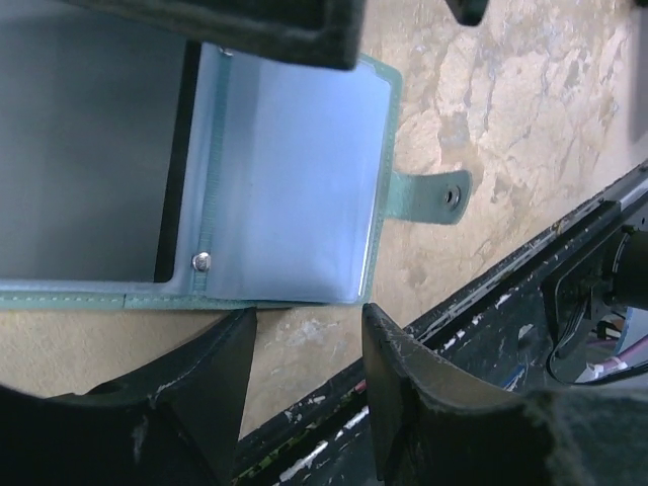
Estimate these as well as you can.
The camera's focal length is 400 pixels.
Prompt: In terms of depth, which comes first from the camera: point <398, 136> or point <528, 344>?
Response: Point <398, 136>

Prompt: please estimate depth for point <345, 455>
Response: About 19.1 centimetres

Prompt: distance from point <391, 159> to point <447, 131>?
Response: About 4.5 centimetres

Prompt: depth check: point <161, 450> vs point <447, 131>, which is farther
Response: Point <447, 131>

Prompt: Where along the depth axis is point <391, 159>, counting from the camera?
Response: About 17.5 centimetres

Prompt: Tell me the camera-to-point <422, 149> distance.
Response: About 19.1 centimetres

